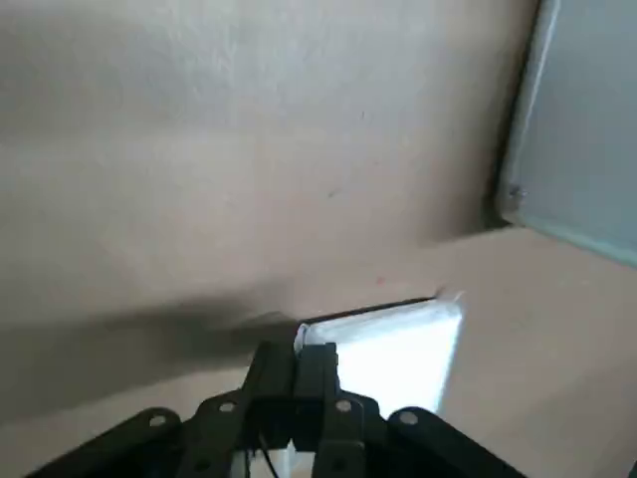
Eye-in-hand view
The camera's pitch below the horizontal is 53°.
